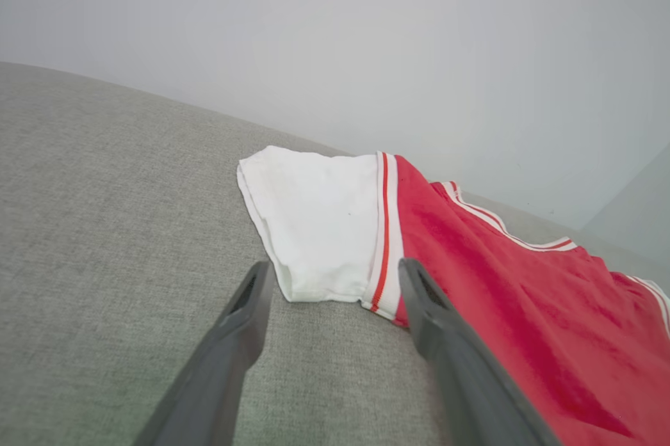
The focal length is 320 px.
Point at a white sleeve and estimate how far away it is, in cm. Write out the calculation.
Position in the image: (309, 191)
Edge pixels: (254, 223), (377, 224)
Size in the image = √((377 - 254)² + (224 - 223)²) = 123 px
Real size ≈ 8.7 cm
Depth = focal length · real size / size in the image = 320 · 8.7 / 123 = 22.6 cm
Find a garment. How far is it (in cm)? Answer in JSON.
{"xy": [580, 343], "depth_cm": 21.4}
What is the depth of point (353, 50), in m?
0.415
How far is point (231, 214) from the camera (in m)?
0.202
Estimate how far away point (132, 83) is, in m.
0.408
